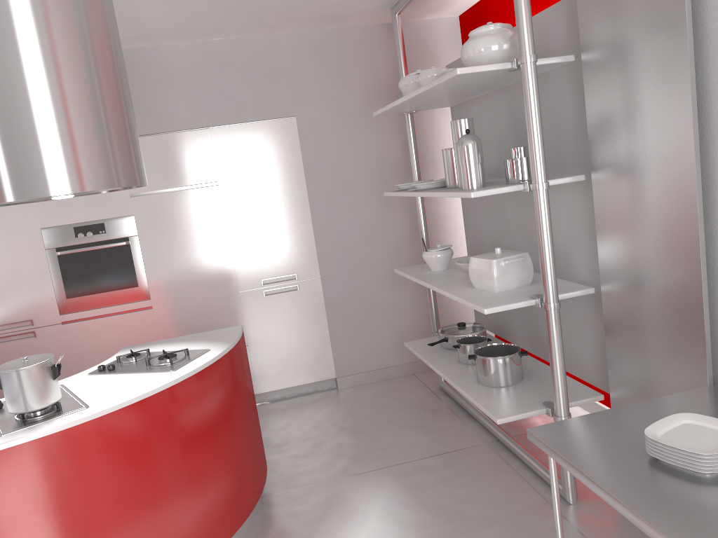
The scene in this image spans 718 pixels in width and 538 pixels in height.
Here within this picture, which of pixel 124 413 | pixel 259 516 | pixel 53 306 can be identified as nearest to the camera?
pixel 124 413

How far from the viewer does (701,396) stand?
2084mm

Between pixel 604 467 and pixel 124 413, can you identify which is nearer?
pixel 604 467

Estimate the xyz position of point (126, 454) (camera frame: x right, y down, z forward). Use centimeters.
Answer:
(-85, 68, 229)

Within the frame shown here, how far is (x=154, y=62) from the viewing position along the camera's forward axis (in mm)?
4151

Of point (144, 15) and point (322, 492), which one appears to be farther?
point (144, 15)

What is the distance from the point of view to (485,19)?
4149mm

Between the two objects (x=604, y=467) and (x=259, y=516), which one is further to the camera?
(x=259, y=516)

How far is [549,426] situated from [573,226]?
1.25m

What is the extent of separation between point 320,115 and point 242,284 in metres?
1.33

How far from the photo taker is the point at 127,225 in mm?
4240

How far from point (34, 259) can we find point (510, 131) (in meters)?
3.15

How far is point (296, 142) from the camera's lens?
14.5 feet

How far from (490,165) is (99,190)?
2254 mm

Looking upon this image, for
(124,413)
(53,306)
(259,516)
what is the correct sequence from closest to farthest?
1. (124,413)
2. (259,516)
3. (53,306)

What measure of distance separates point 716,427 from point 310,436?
2.60 m

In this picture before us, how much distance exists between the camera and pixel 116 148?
89.8 inches

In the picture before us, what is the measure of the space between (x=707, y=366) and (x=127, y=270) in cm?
352

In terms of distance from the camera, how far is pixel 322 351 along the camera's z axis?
464cm

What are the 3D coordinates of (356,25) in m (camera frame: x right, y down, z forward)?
(-0.02, -1.72, 4.39)

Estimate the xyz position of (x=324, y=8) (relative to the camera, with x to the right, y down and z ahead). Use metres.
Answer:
(-0.21, -1.60, 3.82)

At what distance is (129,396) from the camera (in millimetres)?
2329

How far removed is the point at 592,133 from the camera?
2577 mm
